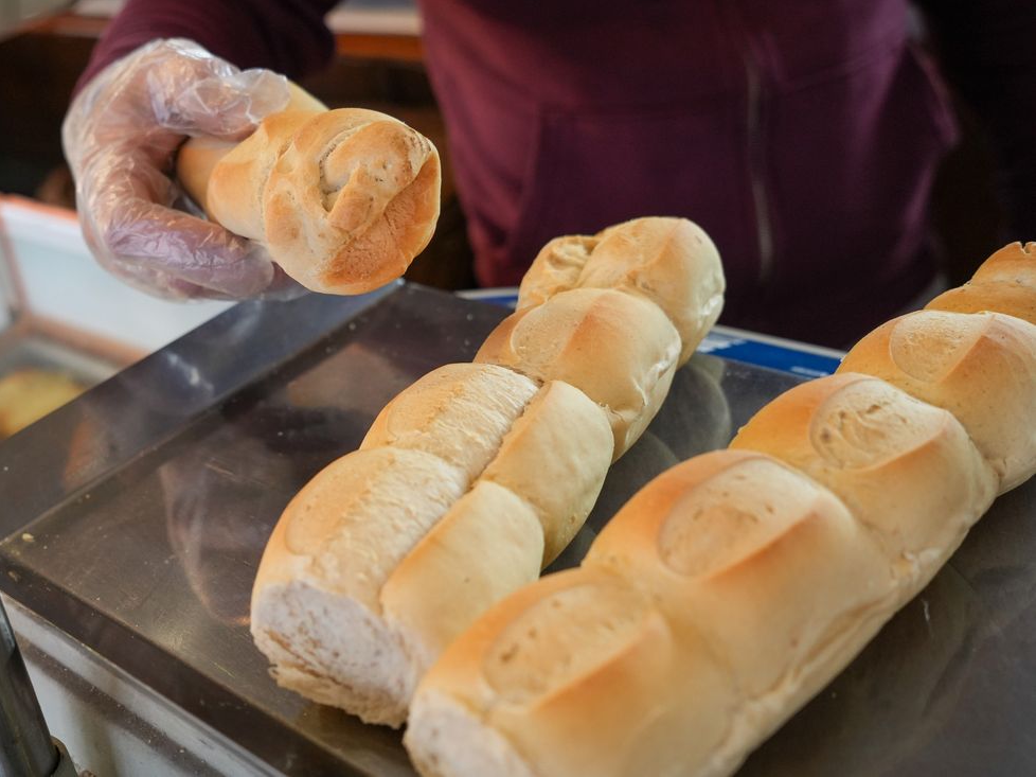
Input: Based on this photo, what's the distance between the loaf of bread @ (461, 491) and the transparent plastic glove @ (142, 162)? Round it.
Output: approximately 25 cm
Input: The transparent plastic glove less wide than 5.5 cm?
Output: no
Input: How do the loaf of bread @ (461, 491) and the transparent plastic glove compare, which is closer to the camera?
Output: the loaf of bread
Input: the loaf of bread @ (461, 491), width
Round it.
Output: approximately 7 cm
